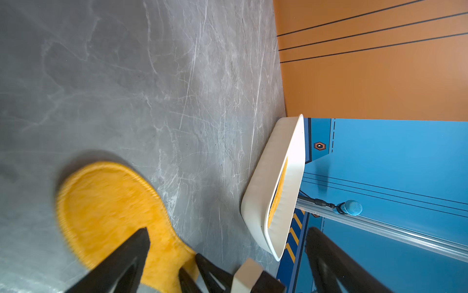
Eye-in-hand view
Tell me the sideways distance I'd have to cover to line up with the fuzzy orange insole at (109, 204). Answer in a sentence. Measured left/right from the fingertips, the fuzzy orange insole at (109, 204) sits 4.4 inches left.
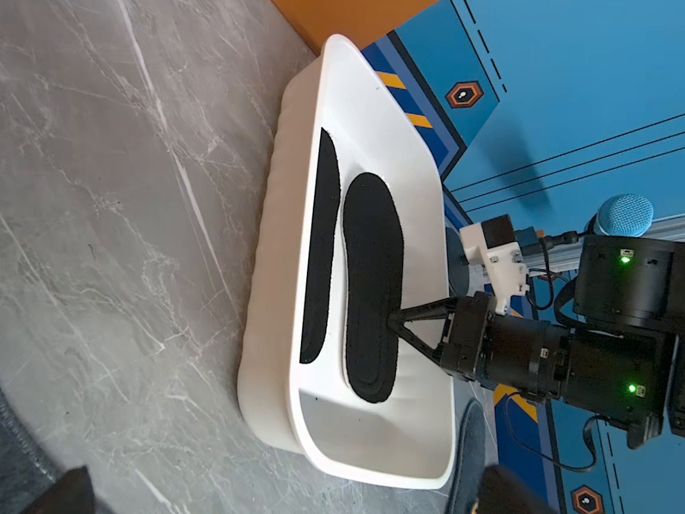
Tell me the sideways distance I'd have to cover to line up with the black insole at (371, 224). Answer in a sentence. Measured left/right from the fingertips, the black insole at (371, 224) sits 3.7 inches right.
